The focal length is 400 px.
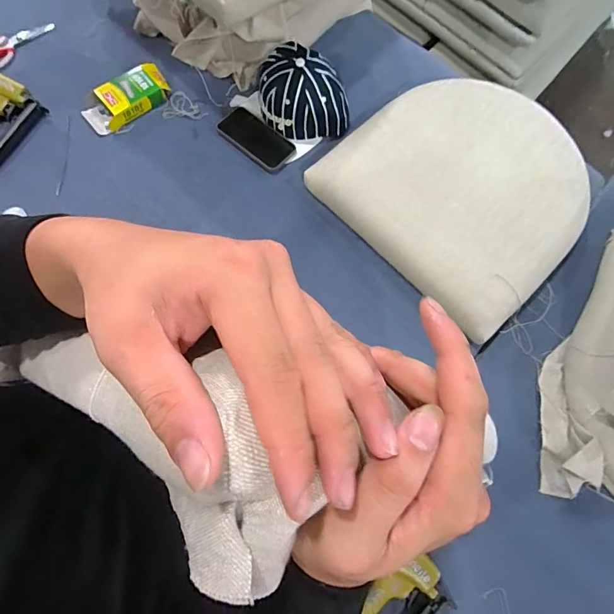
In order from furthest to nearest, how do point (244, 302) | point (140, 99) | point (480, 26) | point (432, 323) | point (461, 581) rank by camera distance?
point (480, 26) > point (140, 99) > point (461, 581) > point (432, 323) > point (244, 302)

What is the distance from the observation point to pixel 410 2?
133.8 cm

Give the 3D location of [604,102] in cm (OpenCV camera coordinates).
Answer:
(147.4, -101.4, 198.5)

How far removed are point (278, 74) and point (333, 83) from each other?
0.350 ft

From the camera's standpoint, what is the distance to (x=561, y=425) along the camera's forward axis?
675 millimetres

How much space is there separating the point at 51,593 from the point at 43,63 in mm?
1018

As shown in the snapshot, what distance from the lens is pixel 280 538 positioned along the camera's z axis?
0.160 m

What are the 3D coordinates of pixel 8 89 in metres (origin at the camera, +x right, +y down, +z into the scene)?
(-0.586, -0.426, 0.786)

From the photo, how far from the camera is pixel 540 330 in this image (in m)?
0.742

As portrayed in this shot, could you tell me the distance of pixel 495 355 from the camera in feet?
2.395

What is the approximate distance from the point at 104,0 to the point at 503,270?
105.3 centimetres

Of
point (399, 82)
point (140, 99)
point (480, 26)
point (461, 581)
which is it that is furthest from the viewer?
point (480, 26)

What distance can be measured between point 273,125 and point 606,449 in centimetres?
83.8

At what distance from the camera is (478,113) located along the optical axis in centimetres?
77.7

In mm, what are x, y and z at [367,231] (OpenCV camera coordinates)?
(115, -143, 755)

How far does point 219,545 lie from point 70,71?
3.417 ft

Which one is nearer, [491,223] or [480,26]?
[491,223]

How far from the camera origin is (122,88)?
2.694ft

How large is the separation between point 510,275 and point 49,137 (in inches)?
36.74

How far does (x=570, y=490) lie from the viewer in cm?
65.2

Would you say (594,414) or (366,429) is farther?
(594,414)

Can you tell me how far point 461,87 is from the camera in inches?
31.40

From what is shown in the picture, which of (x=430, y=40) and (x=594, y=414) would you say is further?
(x=430, y=40)
